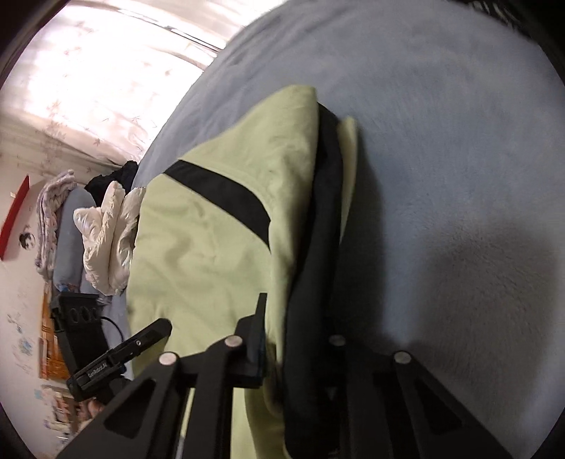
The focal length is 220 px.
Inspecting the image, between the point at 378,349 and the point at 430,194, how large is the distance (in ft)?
0.265

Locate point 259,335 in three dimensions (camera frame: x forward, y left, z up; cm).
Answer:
(8.4, 1.0, -3.8)

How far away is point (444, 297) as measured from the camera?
0.075 metres

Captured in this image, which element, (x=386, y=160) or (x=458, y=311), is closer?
(x=458, y=311)

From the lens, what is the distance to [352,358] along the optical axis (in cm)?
6.8

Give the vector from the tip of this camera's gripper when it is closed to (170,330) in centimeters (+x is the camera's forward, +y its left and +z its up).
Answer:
(5.8, 11.7, -5.2)

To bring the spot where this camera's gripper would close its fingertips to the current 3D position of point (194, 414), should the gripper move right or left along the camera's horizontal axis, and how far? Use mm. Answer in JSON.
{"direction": "left", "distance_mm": 25}

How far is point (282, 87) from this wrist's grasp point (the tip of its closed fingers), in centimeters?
24.6

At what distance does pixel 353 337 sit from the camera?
9.8 centimetres

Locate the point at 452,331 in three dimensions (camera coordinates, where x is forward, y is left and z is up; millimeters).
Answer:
(67, -73, -38)

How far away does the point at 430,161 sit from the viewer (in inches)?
3.64

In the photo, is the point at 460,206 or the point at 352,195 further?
the point at 352,195

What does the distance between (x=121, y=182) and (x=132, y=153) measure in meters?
0.261

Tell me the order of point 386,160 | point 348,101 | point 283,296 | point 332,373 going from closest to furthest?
point 332,373 → point 283,296 → point 386,160 → point 348,101

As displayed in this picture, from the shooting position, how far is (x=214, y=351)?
0.233 ft

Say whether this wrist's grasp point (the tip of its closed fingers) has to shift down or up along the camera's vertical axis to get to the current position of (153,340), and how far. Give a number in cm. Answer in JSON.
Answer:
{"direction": "down", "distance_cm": 6.2}

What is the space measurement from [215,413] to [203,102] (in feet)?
2.025

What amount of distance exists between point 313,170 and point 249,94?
258mm

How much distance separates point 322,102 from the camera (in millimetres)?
163

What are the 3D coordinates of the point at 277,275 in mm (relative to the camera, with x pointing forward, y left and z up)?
(95, 3, -14)

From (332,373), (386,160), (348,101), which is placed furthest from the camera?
(348,101)

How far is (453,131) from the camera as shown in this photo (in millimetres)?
83

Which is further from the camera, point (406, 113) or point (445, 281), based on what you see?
point (406, 113)

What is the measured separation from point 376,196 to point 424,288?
5.7 cm

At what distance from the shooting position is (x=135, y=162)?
1.063 metres

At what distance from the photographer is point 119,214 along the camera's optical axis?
487 mm
